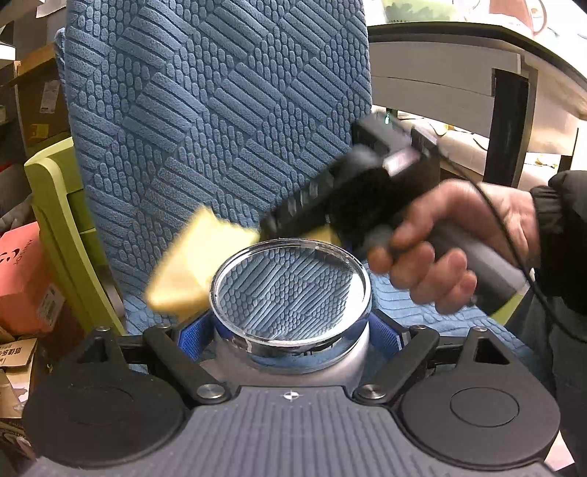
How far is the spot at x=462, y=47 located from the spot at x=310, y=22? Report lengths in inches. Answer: 10.9 inches or so.
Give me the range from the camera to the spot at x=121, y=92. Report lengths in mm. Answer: 195 millimetres from the camera.
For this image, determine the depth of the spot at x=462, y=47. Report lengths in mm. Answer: Its depth is about 299 millimetres.
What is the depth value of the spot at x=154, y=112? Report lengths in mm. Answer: Estimated at 214 millimetres.
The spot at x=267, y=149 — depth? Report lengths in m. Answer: Close to 0.289 metres.
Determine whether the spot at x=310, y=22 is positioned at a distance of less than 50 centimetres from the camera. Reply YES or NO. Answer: YES
